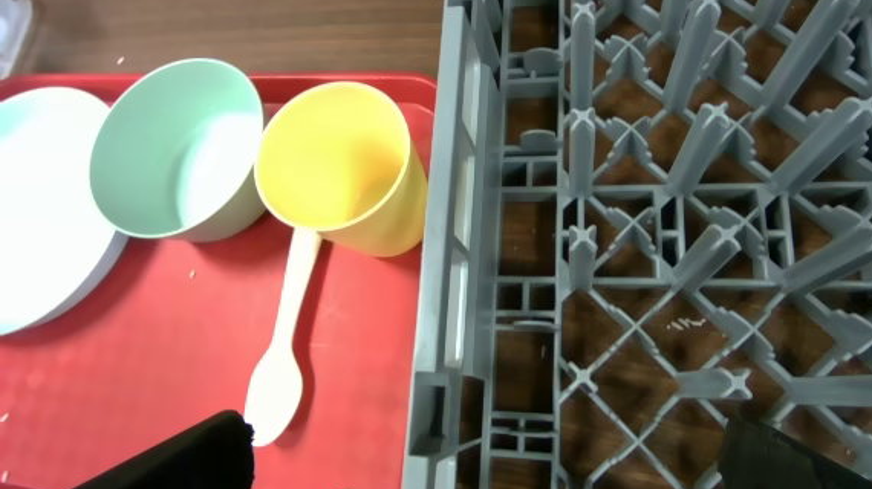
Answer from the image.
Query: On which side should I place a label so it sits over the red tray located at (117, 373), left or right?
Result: left
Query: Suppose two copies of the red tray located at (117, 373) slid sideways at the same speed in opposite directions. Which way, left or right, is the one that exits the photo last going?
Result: right
